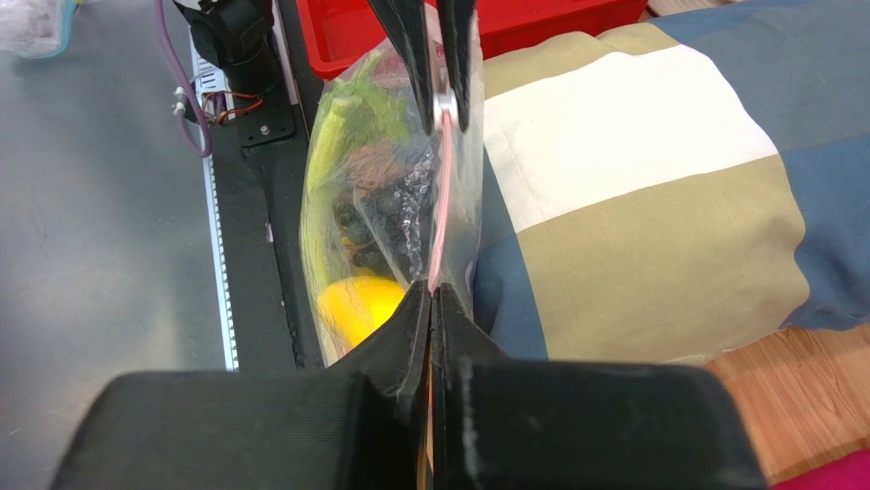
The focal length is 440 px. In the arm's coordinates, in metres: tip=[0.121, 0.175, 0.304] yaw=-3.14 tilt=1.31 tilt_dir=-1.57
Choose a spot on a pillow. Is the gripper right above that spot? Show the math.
Pillow: at (675, 240)
Where the gripper would land: (437, 390)
Offset right in the image ~ 0.170 m
Offset up in the image ~ 0.083 m
Image right, in the arm's axes = (cos(yaw), sin(yaw)) = (cos(-3.14), sin(-3.14)) = (-1.000, -0.002)
Image up, in the arm's axes = (-sin(yaw), cos(yaw)) = (0.002, -1.000)
Move = offset right * image right + offset up * image up = 0.170 * (-1.000, -0.002) + 0.083 * (0.002, -1.000) = (-0.170, -0.083) m
New position = tip + move = (0.121, 0.175) + (-0.170, -0.083) = (-0.049, 0.092) m
Distance to move = sqrt((-0.170)**2 + (-0.083)**2) = 0.189 m
Lined up (within 0.02 m)? 0.189 >= 0.02, so no
